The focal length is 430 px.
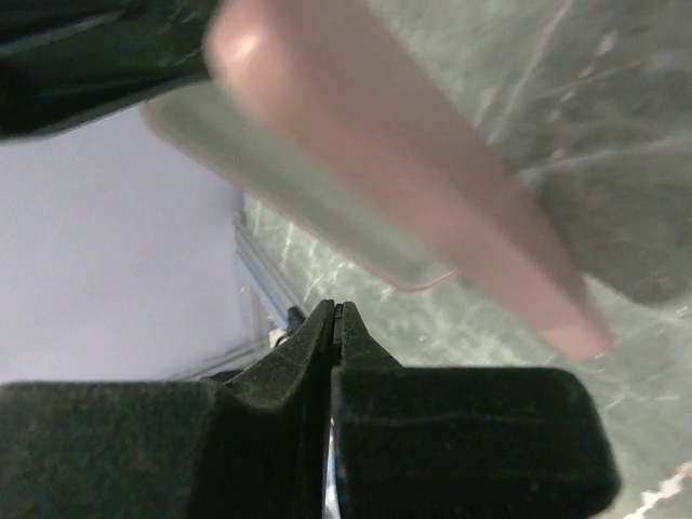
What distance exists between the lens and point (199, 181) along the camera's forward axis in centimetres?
57.2

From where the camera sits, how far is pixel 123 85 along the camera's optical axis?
0.405 feet

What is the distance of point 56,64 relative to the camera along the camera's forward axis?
0.12 metres

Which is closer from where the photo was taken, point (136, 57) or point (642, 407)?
point (136, 57)

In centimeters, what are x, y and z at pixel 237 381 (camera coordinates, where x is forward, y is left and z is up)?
(7.9, 2.2, -2.3)

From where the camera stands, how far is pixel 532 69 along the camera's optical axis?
0.18 m

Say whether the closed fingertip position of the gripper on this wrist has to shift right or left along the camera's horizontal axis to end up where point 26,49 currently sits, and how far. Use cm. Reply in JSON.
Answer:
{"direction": "left", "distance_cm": 8.2}

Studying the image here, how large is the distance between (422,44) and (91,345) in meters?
0.62

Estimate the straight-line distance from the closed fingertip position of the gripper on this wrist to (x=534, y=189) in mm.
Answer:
108

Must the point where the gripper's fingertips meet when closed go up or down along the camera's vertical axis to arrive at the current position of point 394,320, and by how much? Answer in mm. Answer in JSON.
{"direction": "down", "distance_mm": 33}

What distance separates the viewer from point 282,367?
0.09 m

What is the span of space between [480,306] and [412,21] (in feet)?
0.53

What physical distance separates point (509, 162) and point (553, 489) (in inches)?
7.57

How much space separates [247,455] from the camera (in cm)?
4.3

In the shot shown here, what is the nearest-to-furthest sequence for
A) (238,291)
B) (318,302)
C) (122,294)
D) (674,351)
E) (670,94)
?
(670,94)
(674,351)
(318,302)
(122,294)
(238,291)

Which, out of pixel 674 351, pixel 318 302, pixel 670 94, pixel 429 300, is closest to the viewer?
pixel 670 94

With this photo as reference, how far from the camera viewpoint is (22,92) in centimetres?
11.8

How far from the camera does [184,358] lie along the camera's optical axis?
0.74m

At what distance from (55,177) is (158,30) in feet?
1.49

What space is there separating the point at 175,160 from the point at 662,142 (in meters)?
0.52

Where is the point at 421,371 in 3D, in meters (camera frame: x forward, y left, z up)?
(0.034, -0.005, -0.009)

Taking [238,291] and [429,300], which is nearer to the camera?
[429,300]

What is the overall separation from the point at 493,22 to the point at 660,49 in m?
0.07

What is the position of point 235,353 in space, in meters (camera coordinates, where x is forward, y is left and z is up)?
(0.800, 0.224, -0.182)

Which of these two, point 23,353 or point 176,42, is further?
point 23,353

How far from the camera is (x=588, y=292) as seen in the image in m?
0.18

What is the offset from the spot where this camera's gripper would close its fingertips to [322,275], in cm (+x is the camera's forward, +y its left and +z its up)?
(27.6, 2.8, -0.2)
